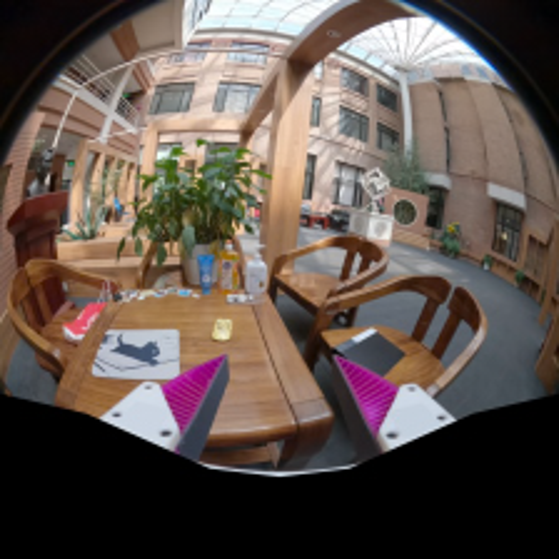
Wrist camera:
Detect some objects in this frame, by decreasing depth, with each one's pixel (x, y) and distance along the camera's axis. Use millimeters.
1. white cube sculpture: [373, 225]; 5579 mm
2. green potted plant: [450, 238]; 5392 mm
3. wooden armchair: [310, 293]; 1384 mm
4. wooden armchair: [150, 250]; 1235 mm
5. white pump bottle: [255, 280]; 888 mm
6. black laptop: [373, 350]; 847 mm
7. yellow bottle: [228, 258]; 824 mm
8. blue tube: [205, 263]; 820 mm
9. wooden armchair: [420, 365]; 770 mm
10. yellow object: [223, 328]; 633 mm
11. gray cat placemat: [123, 353]; 454 mm

